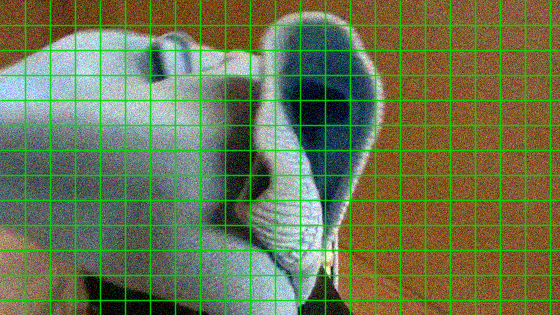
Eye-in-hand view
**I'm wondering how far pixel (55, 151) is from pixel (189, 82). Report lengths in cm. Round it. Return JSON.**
{"value_cm": 3}

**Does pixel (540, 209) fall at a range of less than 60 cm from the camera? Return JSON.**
{"value": true}

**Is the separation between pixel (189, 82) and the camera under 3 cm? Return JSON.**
{"value": false}

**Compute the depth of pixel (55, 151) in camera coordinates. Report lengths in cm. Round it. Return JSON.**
{"value_cm": 6}

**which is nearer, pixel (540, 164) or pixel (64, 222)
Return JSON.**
{"value": "pixel (64, 222)"}

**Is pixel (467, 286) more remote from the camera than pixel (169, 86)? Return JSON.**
{"value": true}

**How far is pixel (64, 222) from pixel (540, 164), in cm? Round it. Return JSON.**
{"value_cm": 39}

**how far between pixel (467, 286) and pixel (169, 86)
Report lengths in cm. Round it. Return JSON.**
{"value_cm": 56}

